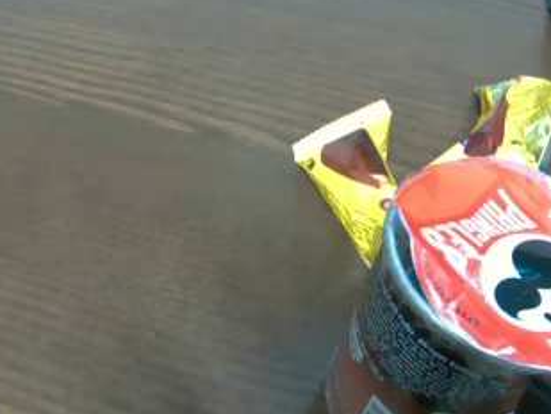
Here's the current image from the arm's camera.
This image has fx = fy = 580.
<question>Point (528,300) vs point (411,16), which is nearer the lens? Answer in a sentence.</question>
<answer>Point (528,300) and point (411,16) differ in depth, and the closer of them is point (528,300).</answer>
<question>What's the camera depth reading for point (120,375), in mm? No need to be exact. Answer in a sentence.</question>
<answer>Seen from the camera, point (120,375) lies at a depth of 226 mm.</answer>
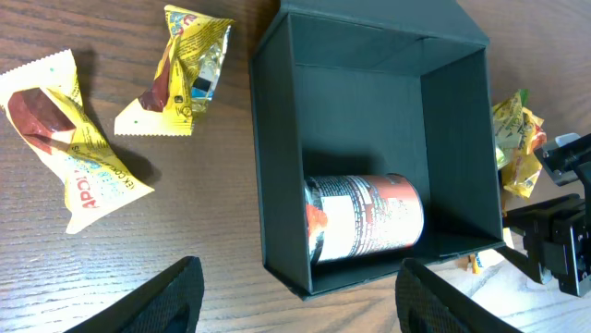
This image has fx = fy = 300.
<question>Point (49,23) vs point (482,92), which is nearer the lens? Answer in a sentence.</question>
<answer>Point (49,23) and point (482,92) differ in depth, and the closer of them is point (49,23).</answer>
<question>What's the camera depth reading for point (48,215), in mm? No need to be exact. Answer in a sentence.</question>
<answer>Seen from the camera, point (48,215) lies at a depth of 196 mm.</answer>
